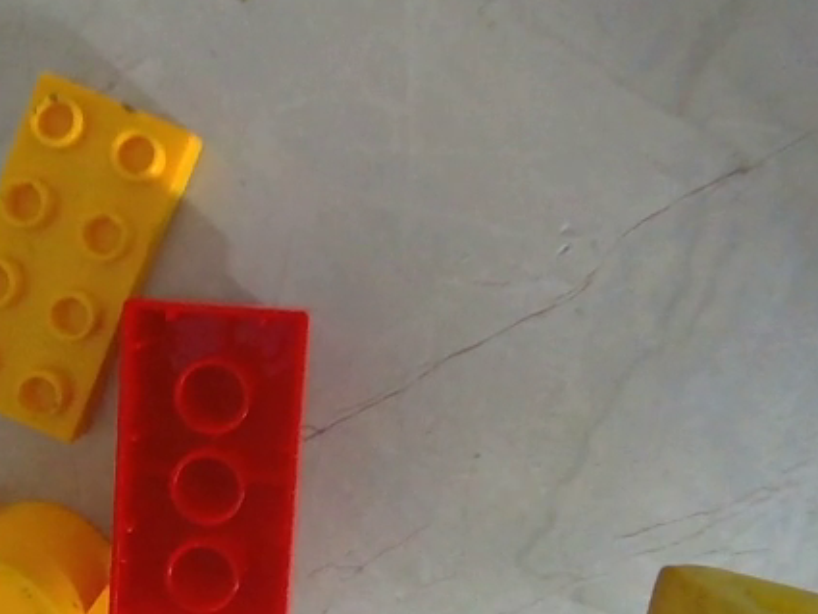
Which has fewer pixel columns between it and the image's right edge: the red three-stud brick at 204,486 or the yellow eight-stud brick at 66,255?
The red three-stud brick.
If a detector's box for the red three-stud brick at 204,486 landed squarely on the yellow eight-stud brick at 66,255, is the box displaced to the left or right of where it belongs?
Left.
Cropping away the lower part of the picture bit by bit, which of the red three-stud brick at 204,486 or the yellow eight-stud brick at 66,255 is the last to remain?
The yellow eight-stud brick.
